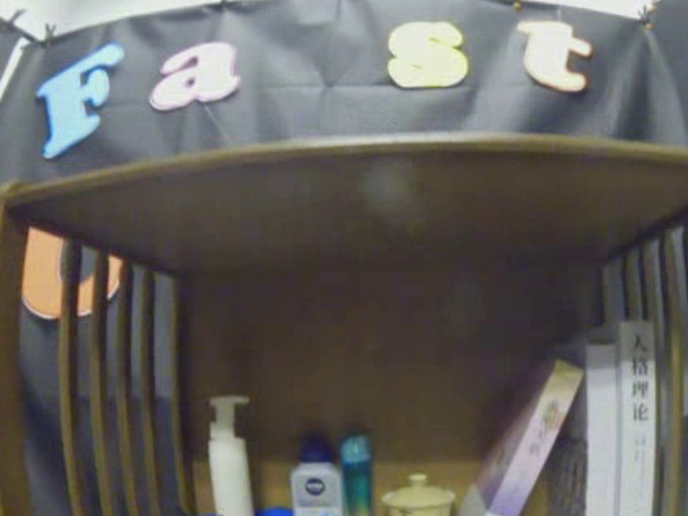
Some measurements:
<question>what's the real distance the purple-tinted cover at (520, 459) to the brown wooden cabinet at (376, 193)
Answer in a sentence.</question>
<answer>The distance from the purple-tinted cover at (520, 459) to the brown wooden cabinet at (376, 193) is 29.1 cm.</answer>
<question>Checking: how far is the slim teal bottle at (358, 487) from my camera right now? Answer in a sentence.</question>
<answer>Looking through the camera, the slim teal bottle at (358, 487) is about 54.6 cm away.</answer>
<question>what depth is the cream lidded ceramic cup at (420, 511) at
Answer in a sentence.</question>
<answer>The cream lidded ceramic cup at (420, 511) has a depth from the camera of 48.3 cm.</answer>
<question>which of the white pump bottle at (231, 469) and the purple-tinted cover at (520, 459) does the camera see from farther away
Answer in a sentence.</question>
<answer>Of the white pump bottle at (231, 469) and the purple-tinted cover at (520, 459), the more remote from the camera is the white pump bottle.</answer>
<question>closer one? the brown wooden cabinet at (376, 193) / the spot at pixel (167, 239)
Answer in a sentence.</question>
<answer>In the depth comparison of the brown wooden cabinet at (376, 193) and the spot at pixel (167, 239), the closer one is the brown wooden cabinet at (376, 193).</answer>
